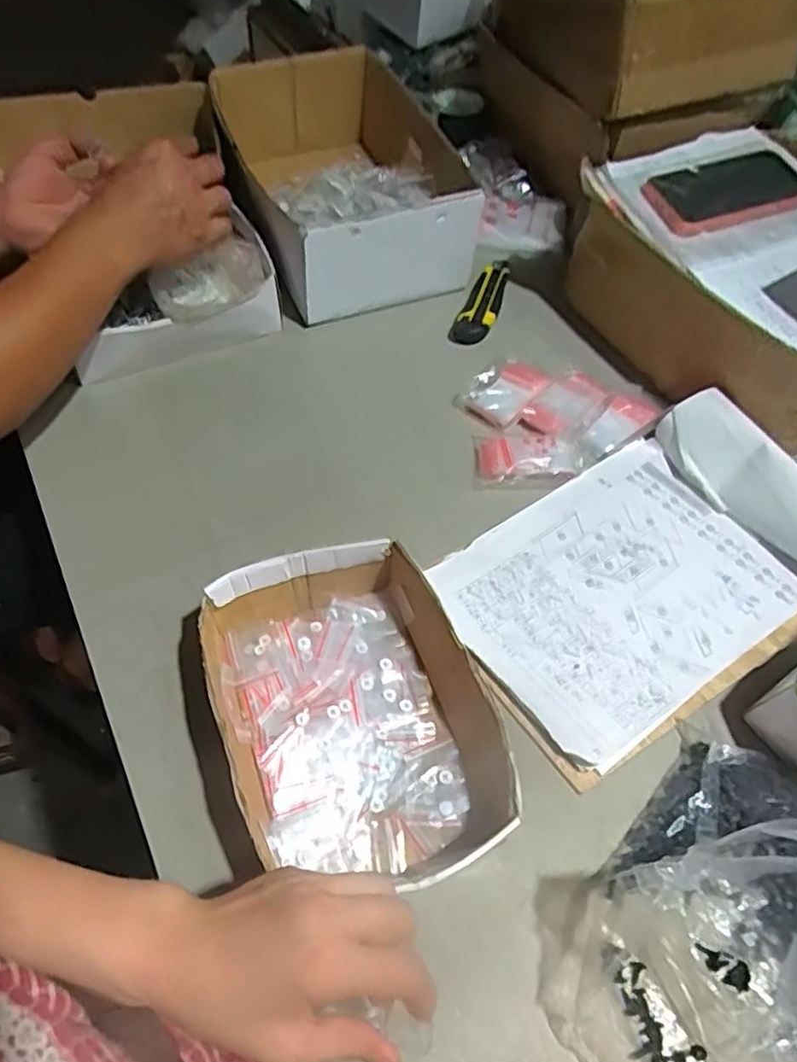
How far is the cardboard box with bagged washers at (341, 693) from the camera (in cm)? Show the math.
Edges: (314, 549), (411, 890)
Actual span parallel to the image plane ~ 26.1 cm
Span in pixels = sqrt((411 - 314)**2 + (890 - 549)**2) = 355 px
Focal length ~ 660 px
Distance from the camera = focal length * actual span / span in pixels = 660 * 26.1 / 355 = 48.5 cm
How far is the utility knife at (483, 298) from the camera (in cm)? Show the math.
Edges: (507, 261), (460, 345)
Actual span parallel to the image plane ~ 11.0 cm
Span in pixels = sqrt((507 - 460)**2 + (345 - 261)**2) = 96 px
Distance from the camera = focal length * actual span / span in pixels = 660 * 11.0 / 96 = 75.6 cm
